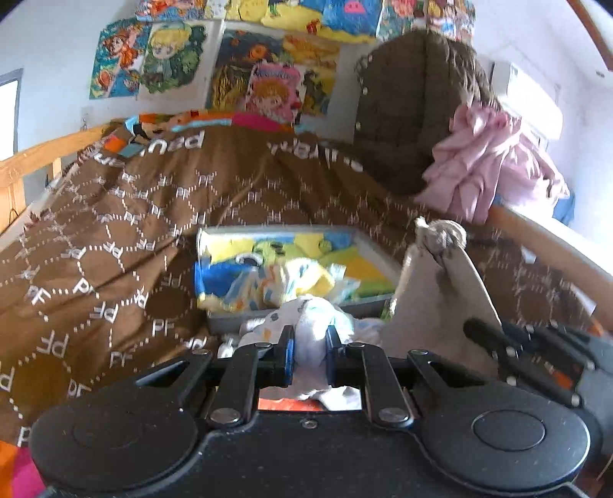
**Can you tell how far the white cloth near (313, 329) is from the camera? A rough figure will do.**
Close to 0.13 meters.

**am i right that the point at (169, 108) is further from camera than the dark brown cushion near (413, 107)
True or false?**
true

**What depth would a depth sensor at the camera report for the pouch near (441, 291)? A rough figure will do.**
0.22 meters, roughly.

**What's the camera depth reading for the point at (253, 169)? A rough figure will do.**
Around 0.68 meters.

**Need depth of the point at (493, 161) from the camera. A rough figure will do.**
Estimated at 0.59 meters.

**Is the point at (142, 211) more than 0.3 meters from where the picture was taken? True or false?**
true

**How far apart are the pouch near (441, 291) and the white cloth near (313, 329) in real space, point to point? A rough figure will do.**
About 0.15 meters.

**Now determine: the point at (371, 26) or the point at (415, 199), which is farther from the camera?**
The point at (371, 26) is farther.

